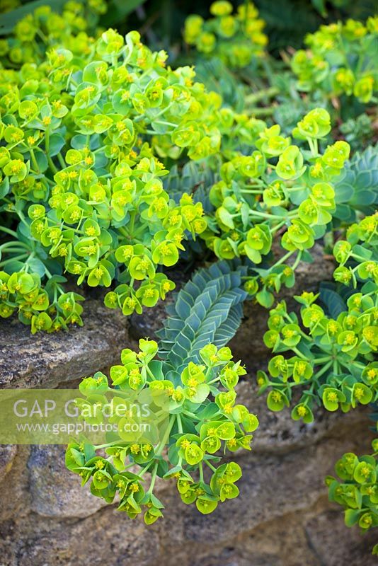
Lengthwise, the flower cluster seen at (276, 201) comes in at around 14.2 centimetres.
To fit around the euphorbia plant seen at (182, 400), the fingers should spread 10.9 centimetres.
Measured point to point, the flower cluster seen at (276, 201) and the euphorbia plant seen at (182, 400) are 16.8 centimetres apart.
